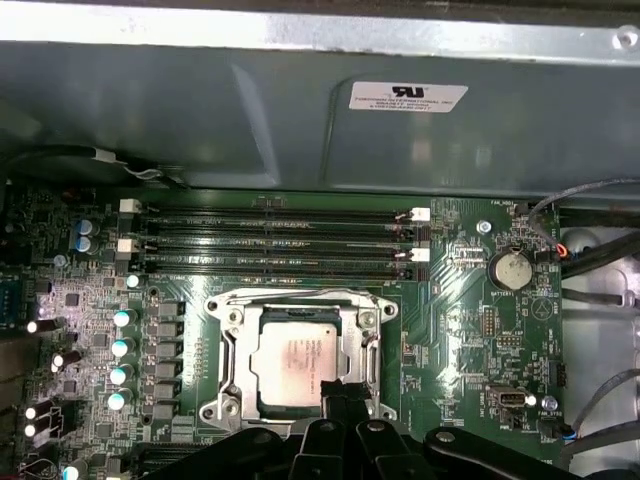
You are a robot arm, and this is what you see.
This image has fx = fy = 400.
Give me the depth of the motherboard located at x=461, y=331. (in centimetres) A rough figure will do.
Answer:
21 centimetres
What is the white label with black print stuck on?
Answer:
The white label is on the grey metal panel of the case.
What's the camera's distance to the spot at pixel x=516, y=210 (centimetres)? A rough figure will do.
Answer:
22 centimetres
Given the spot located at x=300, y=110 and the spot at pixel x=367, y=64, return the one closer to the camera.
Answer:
the spot at pixel x=367, y=64
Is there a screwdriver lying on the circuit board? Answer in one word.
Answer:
No
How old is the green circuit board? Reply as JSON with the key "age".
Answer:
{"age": "can't tell from the photo"}
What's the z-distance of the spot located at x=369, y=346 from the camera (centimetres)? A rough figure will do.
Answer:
20 centimetres
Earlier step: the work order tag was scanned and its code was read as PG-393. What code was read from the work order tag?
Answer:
The work order tag's code was read as PG-393.
